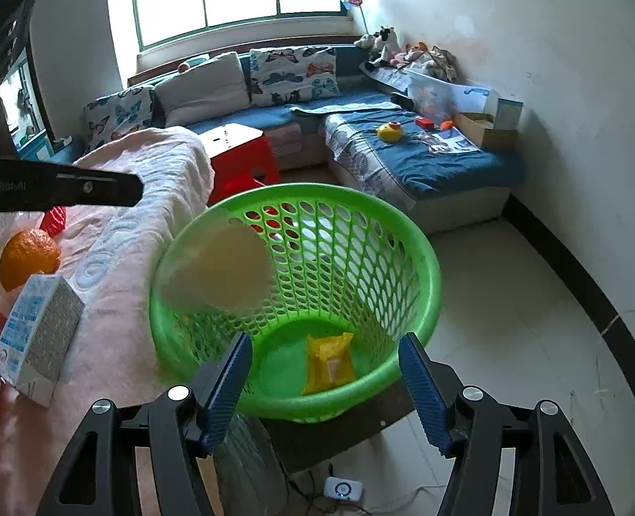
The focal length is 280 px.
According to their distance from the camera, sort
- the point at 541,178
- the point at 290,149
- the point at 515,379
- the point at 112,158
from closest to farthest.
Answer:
the point at 112,158
the point at 515,379
the point at 541,178
the point at 290,149

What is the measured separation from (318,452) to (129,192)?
0.39 metres

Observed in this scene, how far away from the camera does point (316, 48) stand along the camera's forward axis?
160.3cm

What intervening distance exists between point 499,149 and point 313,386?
4.191ft

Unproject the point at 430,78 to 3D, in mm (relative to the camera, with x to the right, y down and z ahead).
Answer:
(558, -903, 1122)

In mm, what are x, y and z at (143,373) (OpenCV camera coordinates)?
(-125, 82, 161)

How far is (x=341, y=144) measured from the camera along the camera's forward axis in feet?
3.98

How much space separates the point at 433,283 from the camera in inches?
8.92

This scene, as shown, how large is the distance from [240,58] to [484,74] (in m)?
1.55

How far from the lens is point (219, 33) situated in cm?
183.2

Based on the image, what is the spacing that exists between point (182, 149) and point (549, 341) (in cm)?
125.9

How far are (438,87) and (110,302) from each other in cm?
147.8

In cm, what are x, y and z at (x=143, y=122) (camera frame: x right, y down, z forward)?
(-117.8, -92.3, 148.2)

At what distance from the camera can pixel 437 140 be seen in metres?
1.07

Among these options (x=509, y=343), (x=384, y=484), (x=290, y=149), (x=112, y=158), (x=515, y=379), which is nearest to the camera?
(x=112, y=158)

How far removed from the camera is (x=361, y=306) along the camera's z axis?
0.41 m

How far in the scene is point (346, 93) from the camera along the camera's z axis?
1697 mm

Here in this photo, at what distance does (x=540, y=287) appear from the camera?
3.058ft

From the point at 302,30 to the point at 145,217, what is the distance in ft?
8.94

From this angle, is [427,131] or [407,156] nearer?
[407,156]

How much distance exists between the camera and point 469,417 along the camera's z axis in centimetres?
6.5

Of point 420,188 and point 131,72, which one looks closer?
point 420,188

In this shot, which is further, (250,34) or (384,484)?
(250,34)
